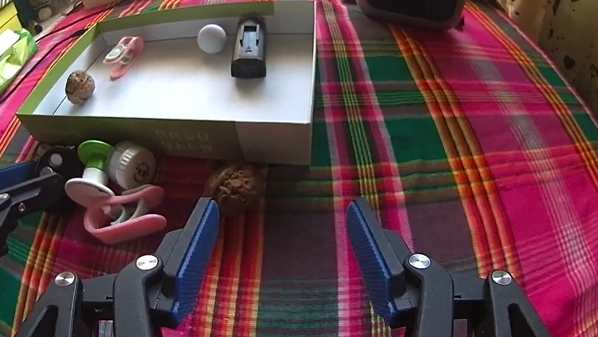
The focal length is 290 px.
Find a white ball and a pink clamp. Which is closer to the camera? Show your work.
White ball: pixel (212, 38), depth ≈ 23.6 cm
Pink clamp: pixel (124, 216), depth ≈ 13.6 cm
Compare the depths: 13.6 < 23.6
Answer: pink clamp
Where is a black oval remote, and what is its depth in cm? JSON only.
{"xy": [58, 161], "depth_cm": 15.2}
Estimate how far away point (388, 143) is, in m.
0.171
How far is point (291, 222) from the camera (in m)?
0.143
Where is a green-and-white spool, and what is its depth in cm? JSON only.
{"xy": [94, 158], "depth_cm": 14.9}
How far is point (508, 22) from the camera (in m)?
0.289
